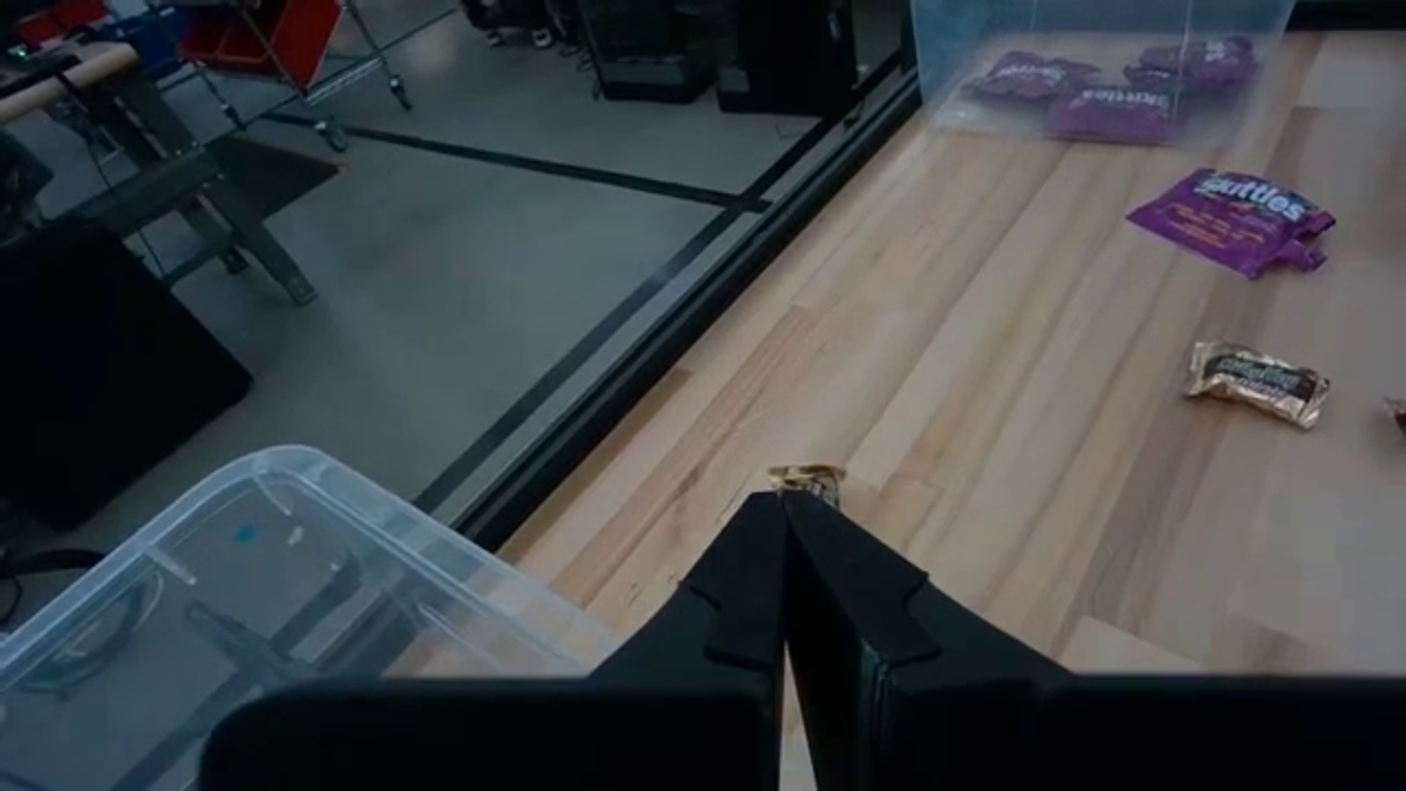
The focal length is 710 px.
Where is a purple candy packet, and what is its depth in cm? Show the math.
Location: (1226, 216)
Opposite edges: (1172, 189), (1325, 260)
Apparent size = sqrt((1325 - 1172)**2 + (260 - 189)**2) = 169 px
Actual size ~ 9.1 cm
Depth = focal length * actual size / apparent size = 710 * 9.1 / 169 = 38.2 cm
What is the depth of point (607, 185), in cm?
247.8
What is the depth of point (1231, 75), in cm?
42.6
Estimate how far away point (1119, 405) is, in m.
0.340
